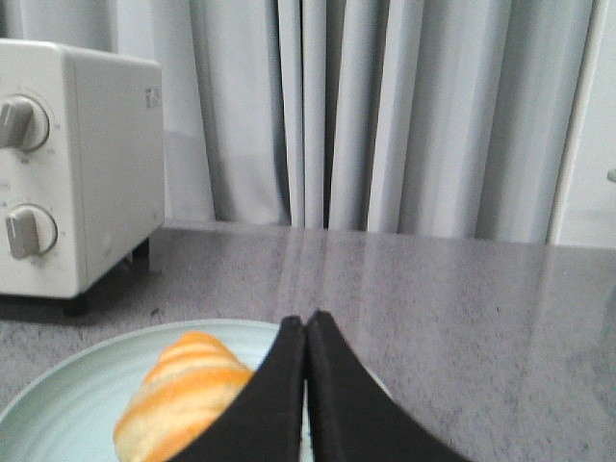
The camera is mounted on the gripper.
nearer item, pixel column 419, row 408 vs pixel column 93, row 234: Pixel column 419, row 408.
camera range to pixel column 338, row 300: 44.6cm.
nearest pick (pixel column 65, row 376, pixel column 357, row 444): Pixel column 357, row 444.
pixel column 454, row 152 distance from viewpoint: 67.9cm.
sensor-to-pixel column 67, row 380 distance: 26.9cm.
